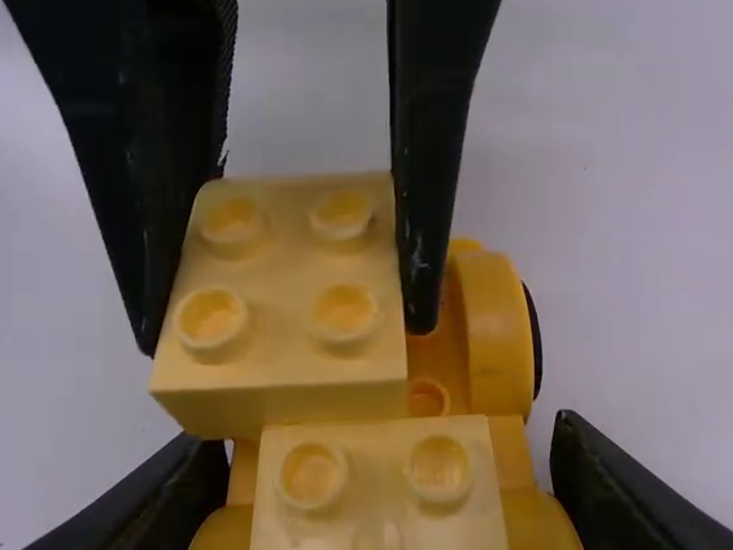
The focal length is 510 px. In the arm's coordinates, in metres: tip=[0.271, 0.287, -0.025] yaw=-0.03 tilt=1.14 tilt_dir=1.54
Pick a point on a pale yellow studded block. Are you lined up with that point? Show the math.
Pale yellow studded block: pixel (379, 498)
Where the gripper would land if lowered straight down: (391, 442)
Offset right in the image ≈ -0.001 m
Offset up in the image ≈ -0.017 m
Image right, in the arm's axes = (cos(yaw), sin(yaw)) = (cos(-0.03), sin(-0.03)) = (1.000, -0.030)
Image up, in the arm's axes = (-sin(yaw), cos(yaw)) = (0.030, 1.000)
Move = offset right × image right + offset up × image up = -0.001 × (1.000, -0.030) + (-0.017) × (0.030, 1.000) = (-0.002, -0.017) m
New position = tip + move = (0.271, 0.287) + (-0.002, -0.017) = (0.269, 0.270) m
Length of the move = √((-0.002)² + (-0.017)²) = 0.017 m
Lined up (within 0.02 m)? 0.017 < 0.02, so yes
